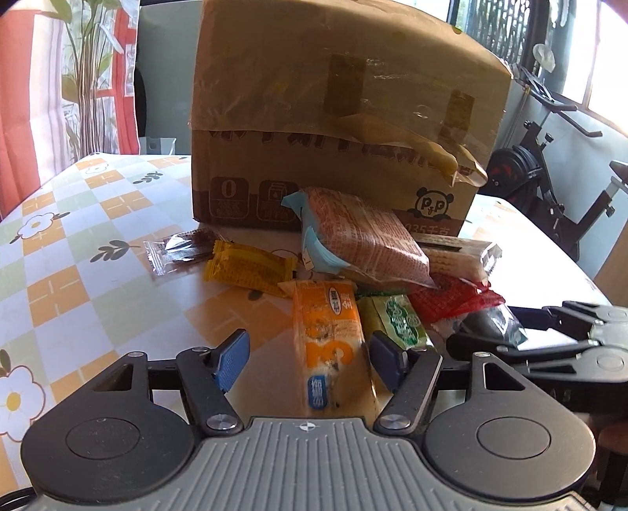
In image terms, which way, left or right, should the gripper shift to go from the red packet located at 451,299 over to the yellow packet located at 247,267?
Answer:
left
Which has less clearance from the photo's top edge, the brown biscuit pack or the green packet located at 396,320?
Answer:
the brown biscuit pack
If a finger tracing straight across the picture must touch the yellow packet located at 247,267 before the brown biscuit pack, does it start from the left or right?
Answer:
left
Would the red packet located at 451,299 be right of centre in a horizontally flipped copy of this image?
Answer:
no
